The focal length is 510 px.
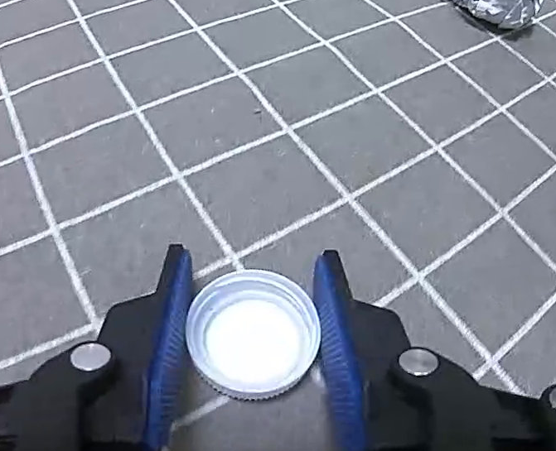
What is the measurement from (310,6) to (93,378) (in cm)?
18.5

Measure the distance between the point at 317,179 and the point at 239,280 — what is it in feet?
0.15

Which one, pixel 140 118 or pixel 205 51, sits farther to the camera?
pixel 205 51

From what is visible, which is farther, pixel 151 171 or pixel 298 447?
pixel 151 171

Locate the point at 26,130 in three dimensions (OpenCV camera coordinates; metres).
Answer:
(-0.084, -0.029, 0.153)

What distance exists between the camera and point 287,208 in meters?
0.15

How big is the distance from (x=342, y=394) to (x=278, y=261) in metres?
0.05

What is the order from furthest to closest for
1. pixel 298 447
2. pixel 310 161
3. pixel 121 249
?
1. pixel 310 161
2. pixel 121 249
3. pixel 298 447

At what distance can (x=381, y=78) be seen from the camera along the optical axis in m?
0.18

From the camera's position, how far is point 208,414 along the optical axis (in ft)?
0.37

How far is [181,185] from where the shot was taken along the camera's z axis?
149mm

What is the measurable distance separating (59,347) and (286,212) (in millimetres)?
73

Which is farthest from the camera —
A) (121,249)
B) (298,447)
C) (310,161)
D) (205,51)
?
(205,51)

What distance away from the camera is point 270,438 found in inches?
4.39

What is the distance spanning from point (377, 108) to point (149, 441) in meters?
0.14

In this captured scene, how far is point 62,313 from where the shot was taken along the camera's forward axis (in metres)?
0.12

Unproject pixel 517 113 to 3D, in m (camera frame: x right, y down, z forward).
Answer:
(0.095, -0.041, 0.182)

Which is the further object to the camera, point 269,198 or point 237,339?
point 269,198

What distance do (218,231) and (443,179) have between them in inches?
2.95

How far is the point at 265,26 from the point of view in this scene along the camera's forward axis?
197mm

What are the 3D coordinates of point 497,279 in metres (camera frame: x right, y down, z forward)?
(0.064, 0.018, 0.140)

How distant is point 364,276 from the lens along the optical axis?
0.452 ft

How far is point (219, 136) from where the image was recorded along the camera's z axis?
0.528ft
